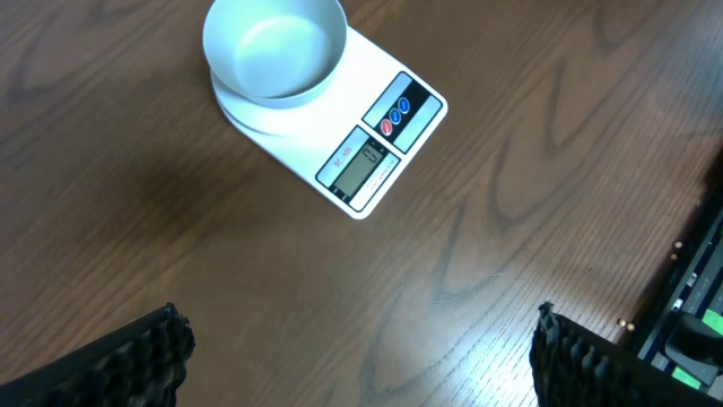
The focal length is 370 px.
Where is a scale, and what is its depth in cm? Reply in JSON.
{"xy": [347, 139], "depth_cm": 35.6}
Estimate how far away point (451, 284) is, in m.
0.357
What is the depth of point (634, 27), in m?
0.412
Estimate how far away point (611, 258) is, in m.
0.366
